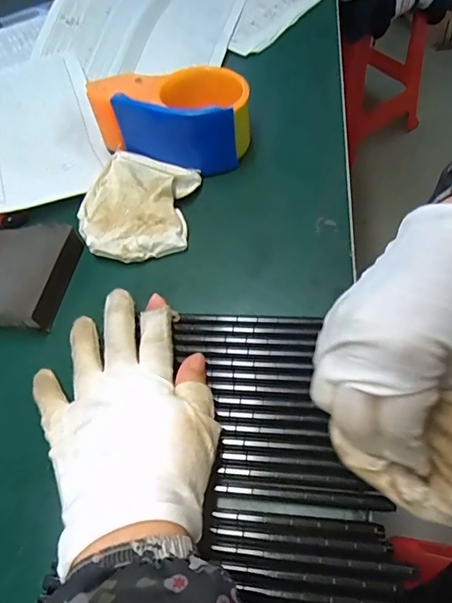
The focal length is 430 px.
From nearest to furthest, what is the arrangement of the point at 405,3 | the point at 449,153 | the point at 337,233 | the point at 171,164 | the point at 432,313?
the point at 432,313
the point at 337,233
the point at 171,164
the point at 405,3
the point at 449,153

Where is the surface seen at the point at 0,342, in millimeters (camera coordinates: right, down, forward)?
(-165, 30, 318)

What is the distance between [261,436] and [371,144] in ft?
4.82

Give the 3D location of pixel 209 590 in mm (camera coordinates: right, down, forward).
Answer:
(-6, 109, 164)

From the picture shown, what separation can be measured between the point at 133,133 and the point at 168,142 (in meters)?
0.03

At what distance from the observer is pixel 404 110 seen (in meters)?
1.47

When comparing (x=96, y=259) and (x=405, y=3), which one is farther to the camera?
(x=405, y=3)

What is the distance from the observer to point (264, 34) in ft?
1.62

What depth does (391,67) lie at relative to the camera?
150.1 cm

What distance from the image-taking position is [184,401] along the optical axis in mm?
243

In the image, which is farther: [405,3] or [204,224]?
[405,3]

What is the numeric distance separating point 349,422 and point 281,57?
41.8cm

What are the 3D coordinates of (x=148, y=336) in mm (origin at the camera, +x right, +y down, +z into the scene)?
(-49, 23, 277)

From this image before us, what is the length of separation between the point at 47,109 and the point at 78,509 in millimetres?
373

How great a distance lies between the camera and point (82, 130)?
41.4cm

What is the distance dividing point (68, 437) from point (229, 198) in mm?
229

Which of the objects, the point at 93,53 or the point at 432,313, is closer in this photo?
the point at 432,313

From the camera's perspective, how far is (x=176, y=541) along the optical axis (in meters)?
0.18

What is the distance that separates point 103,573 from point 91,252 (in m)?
0.23

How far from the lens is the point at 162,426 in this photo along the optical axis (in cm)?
22.2

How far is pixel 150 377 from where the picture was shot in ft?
0.83

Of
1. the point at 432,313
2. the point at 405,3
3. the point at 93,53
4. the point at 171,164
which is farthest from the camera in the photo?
the point at 405,3

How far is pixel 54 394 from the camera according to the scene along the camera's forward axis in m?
0.28
